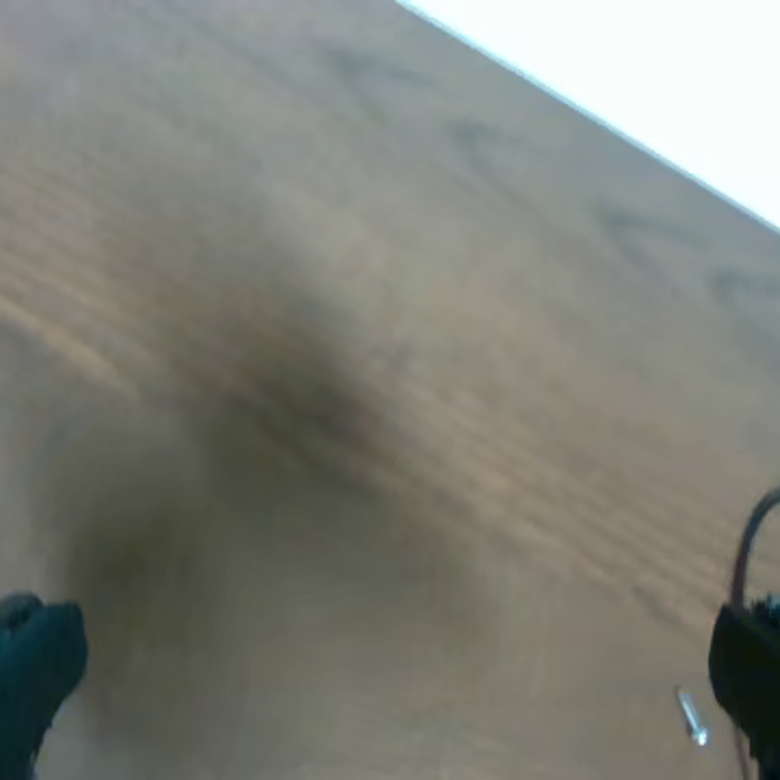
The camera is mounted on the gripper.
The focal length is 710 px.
**Give the distance from the end effector fingertips to the small screw @ x=685, y=700. (in cm)**
28.2 centimetres

